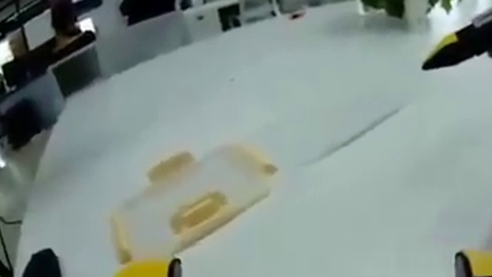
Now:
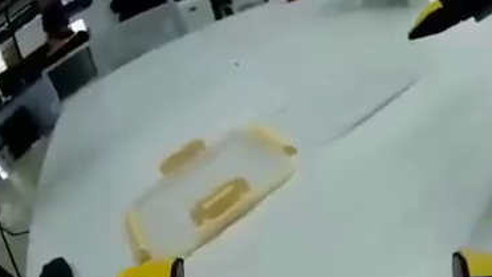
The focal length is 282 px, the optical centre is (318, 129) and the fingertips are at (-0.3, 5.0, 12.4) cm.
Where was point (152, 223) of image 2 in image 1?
[134, 227]
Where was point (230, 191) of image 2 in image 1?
[208, 203]
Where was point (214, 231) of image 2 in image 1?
[192, 238]
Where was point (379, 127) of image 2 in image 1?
[363, 151]
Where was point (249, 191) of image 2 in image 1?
[228, 204]
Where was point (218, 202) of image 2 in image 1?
[196, 212]
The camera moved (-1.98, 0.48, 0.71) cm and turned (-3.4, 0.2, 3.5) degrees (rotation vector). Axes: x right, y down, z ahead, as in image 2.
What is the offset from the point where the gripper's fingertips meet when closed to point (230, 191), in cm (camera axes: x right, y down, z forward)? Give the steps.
Match in image 1: (208, 203)
Lens distortion: too large to triangulate
Estimated depth ≈ 23.6 cm
Right of the camera ≈ -7.8 cm
Down from the camera ≈ 5.5 cm
From the fingertips = (right, down, depth) - fingertips = (-7.8, 5.5, 23.6) - (-0.3, 5.0, 12.4) = (-7.5, 0.5, 11.2) cm
Between the fingers? no
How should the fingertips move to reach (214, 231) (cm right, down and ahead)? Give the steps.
Match in image 1: (192, 238)
Lens distortion: too large to triangulate
Estimated depth ≈ 22.7 cm
Right of the camera ≈ -9.3 cm
Down from the camera ≈ 9.1 cm
From the fingertips = (right, down, depth) - fingertips = (-9.3, 9.1, 22.7) - (-0.3, 5.0, 12.4) = (-9.0, 4.1, 10.3) cm
Between the fingers? no
